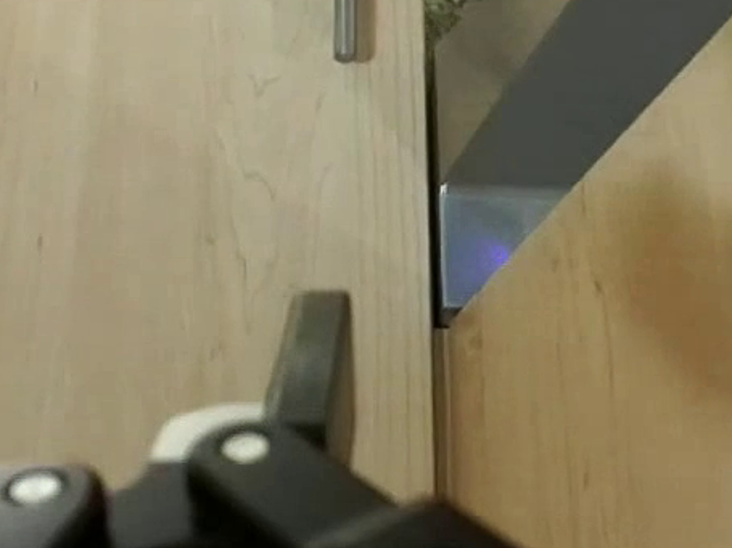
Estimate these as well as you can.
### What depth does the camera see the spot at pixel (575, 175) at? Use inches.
Somewhere near 23.5 inches.

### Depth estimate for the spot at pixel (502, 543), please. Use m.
That's 0.094 meters.

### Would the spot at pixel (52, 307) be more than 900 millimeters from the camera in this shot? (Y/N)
N

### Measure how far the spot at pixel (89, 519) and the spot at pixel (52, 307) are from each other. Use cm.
Roughly 47.8 centimeters.

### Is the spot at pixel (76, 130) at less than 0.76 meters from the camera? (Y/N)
Y

